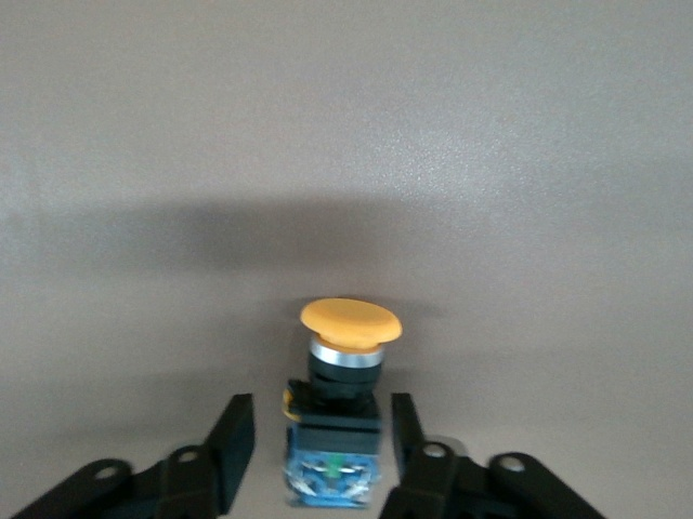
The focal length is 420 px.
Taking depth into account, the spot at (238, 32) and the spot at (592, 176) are 15.7 cm apart.
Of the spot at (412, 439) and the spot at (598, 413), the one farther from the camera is the spot at (598, 413).
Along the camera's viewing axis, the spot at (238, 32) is 16.8 cm out.
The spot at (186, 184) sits 17.7 cm from the camera.
